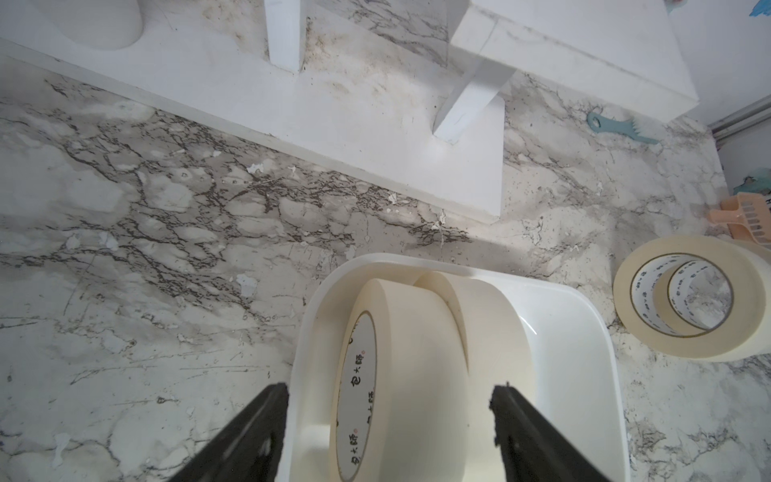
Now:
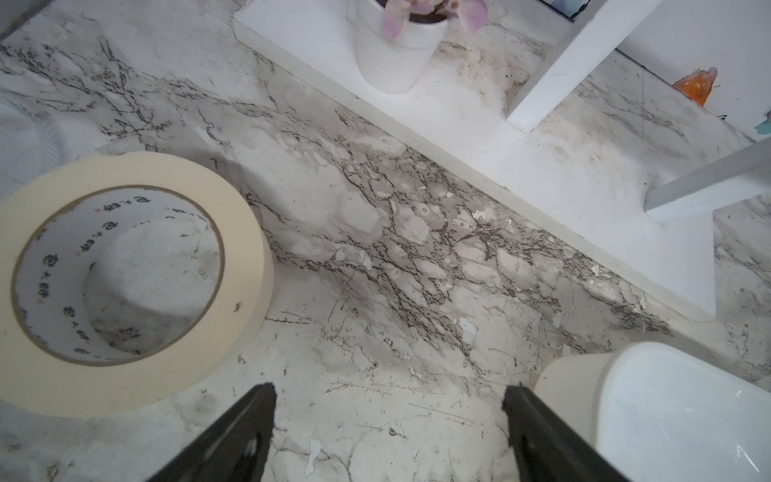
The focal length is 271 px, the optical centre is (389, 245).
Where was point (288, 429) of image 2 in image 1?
[22, 432]
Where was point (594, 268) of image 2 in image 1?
[391, 197]
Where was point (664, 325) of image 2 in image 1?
[462, 234]
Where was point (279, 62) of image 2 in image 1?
out of view
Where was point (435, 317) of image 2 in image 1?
[205, 280]
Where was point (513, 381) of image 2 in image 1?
[302, 320]
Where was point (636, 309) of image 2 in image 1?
[435, 225]
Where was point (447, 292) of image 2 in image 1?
[219, 253]
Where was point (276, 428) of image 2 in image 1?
[6, 435]
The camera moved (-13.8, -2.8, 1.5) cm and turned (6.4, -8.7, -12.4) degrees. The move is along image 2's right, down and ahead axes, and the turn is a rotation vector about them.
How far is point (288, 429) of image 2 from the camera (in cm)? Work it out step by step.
Same point in image 1: (22, 432)
Lens distortion: small, but non-square pixels can throw off triangulation
Estimated depth ≈ 15.5 cm
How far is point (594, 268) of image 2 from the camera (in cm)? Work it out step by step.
Same point in image 1: (391, 197)
Lens distortion: small
Corrected for the turn = (391, 197) rotated by (-6.4, 8.7, 12.4) degrees = (439, 233)
Disparity in x = 439 − 594 = -155 px
Pixels from centre = 439 − 389 = 50 px
Depth = (focal length × move right − pixels from centre × move ahead) ÷ disparity = (271 × (-13.8) − 50 × 1.5) ÷ (-155) = (-3739.8 − 75) ÷ (-155) = -3814.8 ÷ (-155) = 24.6 cm
